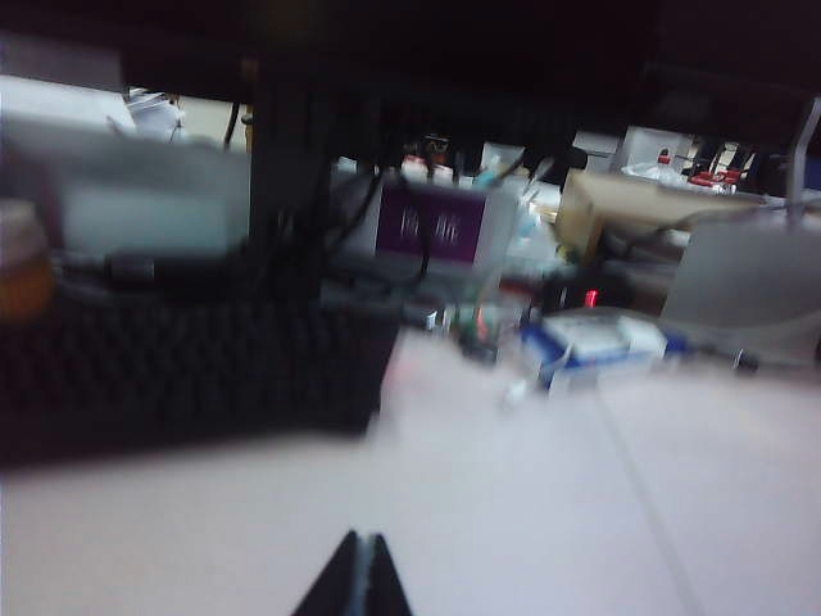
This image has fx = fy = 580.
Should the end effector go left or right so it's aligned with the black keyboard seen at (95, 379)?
left
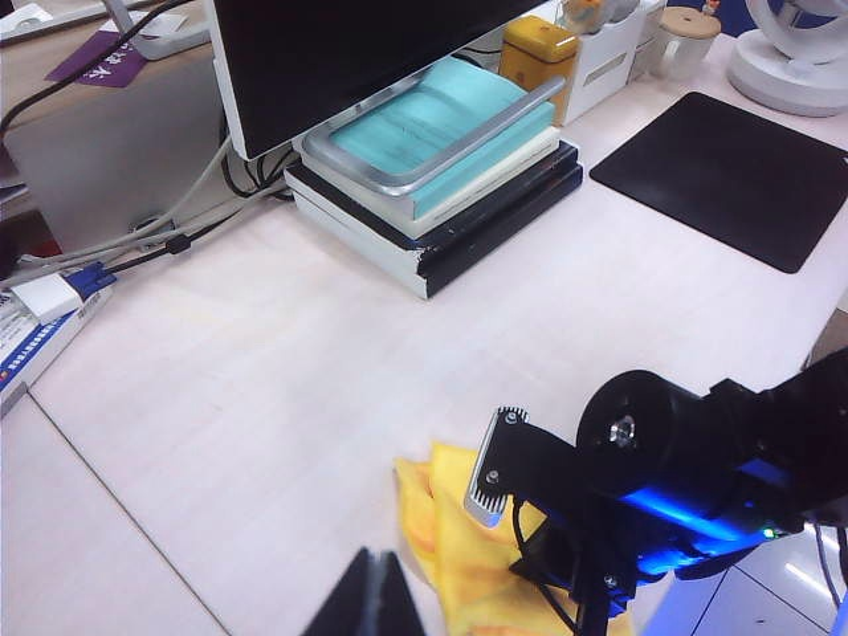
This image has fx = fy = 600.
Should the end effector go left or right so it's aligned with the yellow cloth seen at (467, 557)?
right
